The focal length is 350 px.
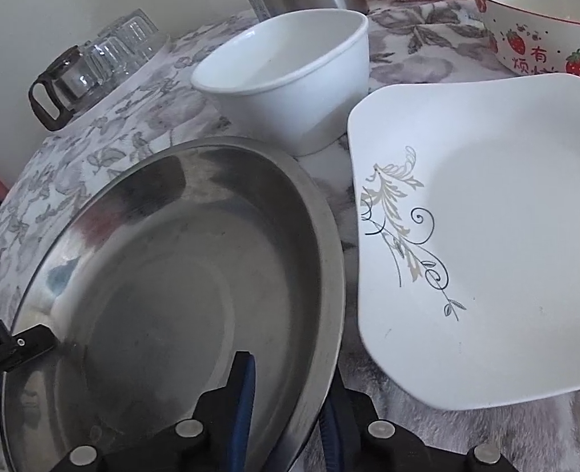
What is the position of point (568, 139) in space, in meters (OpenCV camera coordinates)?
(0.153, -0.057, 0.143)

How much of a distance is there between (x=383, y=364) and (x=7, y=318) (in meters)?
0.34

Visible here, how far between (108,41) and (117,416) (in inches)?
20.10

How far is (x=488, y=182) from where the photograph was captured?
152 mm

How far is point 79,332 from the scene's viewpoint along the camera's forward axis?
19.8cm

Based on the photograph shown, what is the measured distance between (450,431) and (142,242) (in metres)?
0.20

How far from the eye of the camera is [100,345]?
7.25 inches

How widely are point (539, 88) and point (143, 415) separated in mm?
279

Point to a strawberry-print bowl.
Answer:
(543,20)

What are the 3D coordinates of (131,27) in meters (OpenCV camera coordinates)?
(-0.253, -0.348, 0.460)

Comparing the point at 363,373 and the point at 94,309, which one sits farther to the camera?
the point at 94,309

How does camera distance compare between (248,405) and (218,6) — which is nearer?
(248,405)

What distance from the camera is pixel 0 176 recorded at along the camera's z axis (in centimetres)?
108.9

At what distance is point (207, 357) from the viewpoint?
0.15 meters

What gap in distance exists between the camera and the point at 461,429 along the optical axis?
0.331 ft

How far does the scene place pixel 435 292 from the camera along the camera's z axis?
12.5 centimetres

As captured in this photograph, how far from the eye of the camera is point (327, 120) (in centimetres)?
19.8

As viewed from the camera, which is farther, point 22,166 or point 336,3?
point 22,166

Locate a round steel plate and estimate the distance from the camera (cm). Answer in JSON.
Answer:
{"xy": [172, 279], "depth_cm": 19.1}

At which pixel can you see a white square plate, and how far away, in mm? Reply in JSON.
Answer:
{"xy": [531, 237], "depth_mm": 128}

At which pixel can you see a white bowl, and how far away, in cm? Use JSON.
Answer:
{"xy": [286, 95], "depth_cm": 17.0}
